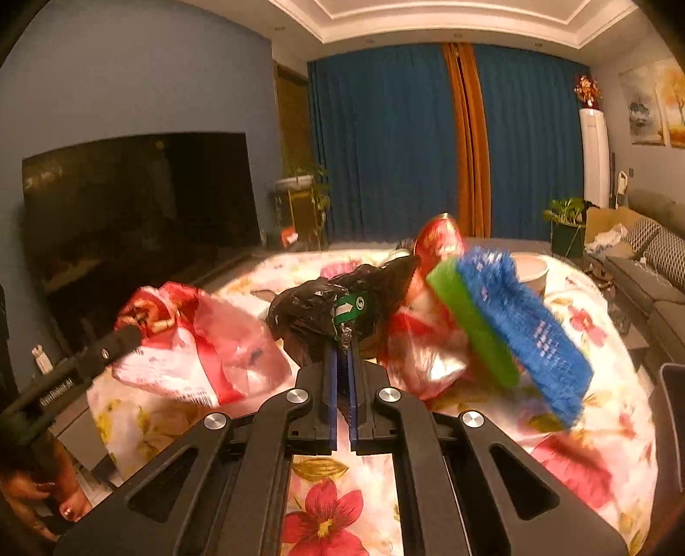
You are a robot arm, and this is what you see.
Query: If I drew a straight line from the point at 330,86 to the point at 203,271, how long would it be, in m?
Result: 2.65
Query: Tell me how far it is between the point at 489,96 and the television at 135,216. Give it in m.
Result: 3.23
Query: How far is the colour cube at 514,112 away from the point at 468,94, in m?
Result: Can't see any colour cube
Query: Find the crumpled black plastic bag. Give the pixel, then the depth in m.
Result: 316,308, 0.12 m
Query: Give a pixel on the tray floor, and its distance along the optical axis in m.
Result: Not in view
